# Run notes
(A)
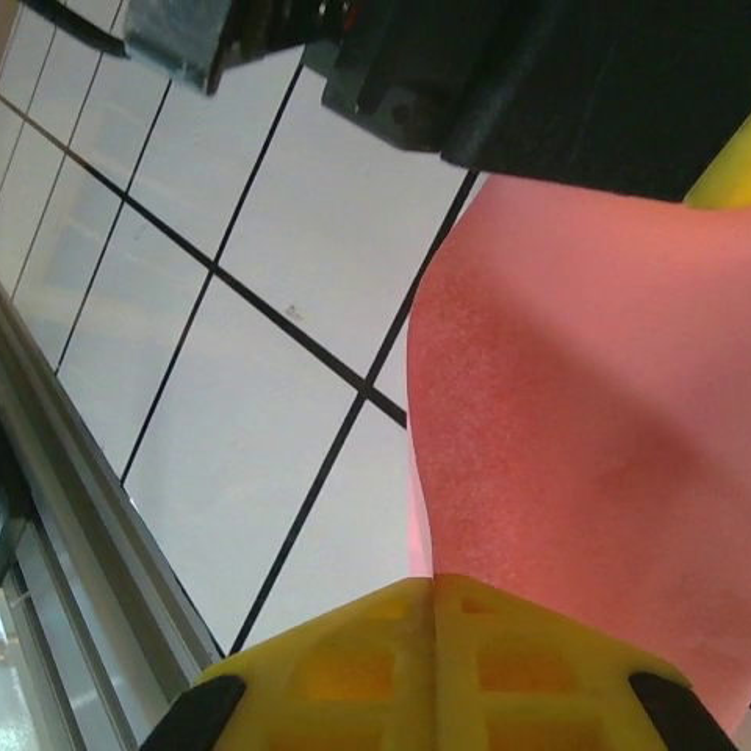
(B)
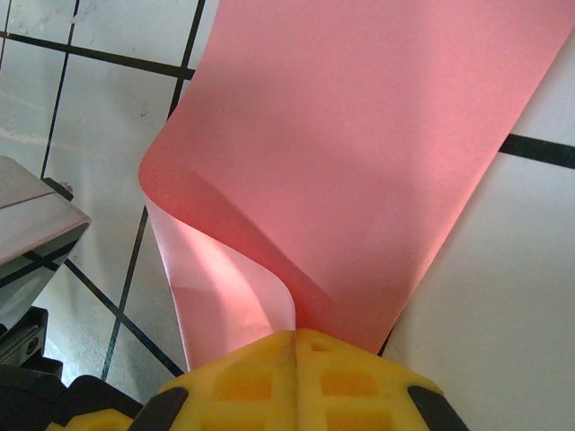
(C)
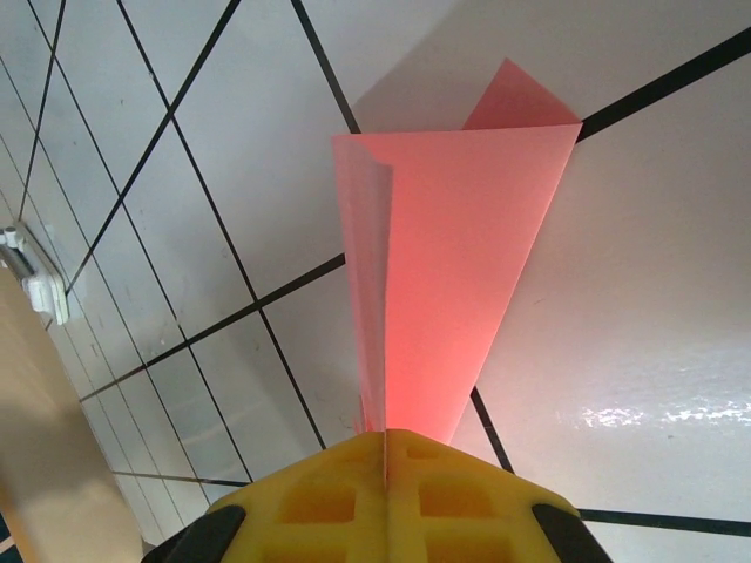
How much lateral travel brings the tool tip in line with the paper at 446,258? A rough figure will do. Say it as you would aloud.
Seventeen millimetres to the right.

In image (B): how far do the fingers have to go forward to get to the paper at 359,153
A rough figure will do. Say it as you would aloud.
Eighteen millimetres.

